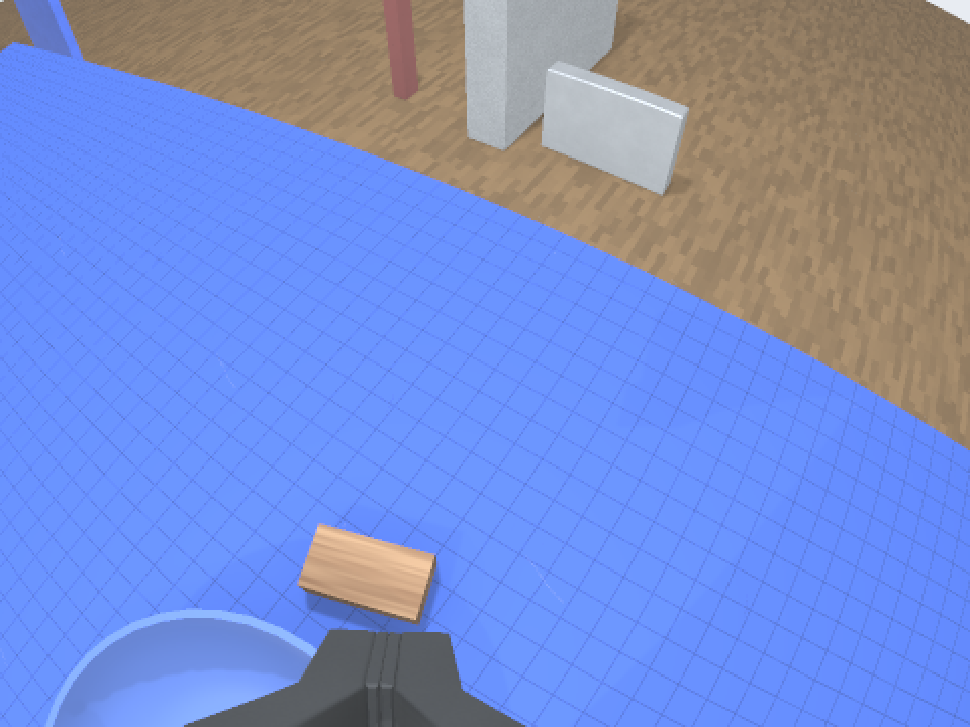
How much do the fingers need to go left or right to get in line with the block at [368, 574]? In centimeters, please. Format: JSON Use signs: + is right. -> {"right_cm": -1.6}
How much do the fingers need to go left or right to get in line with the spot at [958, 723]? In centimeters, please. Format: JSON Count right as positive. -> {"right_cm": 23.1}
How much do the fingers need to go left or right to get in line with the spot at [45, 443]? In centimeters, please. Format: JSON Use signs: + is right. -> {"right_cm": -18.7}
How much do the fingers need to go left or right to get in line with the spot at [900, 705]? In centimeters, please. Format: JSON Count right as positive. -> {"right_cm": 19.8}
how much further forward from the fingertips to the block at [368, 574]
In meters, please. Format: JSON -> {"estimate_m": 0.097}
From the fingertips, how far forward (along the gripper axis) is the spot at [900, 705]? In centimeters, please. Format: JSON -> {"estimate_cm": 5.7}
